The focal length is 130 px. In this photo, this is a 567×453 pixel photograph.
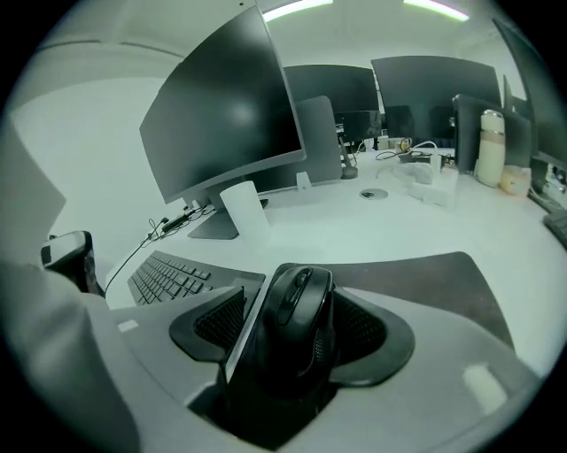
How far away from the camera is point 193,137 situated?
0.23 meters

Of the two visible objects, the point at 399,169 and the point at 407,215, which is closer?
the point at 407,215

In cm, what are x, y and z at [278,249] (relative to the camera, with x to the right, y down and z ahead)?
(-1.0, 4.0, 21.3)

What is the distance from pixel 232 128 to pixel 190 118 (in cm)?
12.1

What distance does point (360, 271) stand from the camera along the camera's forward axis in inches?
5.28

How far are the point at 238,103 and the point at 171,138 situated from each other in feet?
0.75

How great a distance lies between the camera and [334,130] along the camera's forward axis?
30.1 cm

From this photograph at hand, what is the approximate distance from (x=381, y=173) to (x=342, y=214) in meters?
0.28

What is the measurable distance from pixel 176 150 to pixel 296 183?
35.6 cm

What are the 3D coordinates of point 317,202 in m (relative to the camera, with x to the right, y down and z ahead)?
(0.080, -0.054, 0.315)

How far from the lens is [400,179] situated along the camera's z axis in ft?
1.00

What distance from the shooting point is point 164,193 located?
1.233ft

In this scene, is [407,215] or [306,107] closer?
[407,215]

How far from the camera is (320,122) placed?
0.29m

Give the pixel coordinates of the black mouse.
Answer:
[298, 293]

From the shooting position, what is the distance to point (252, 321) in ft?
0.40

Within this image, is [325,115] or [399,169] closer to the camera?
[325,115]

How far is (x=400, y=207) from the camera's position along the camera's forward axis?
20.9cm
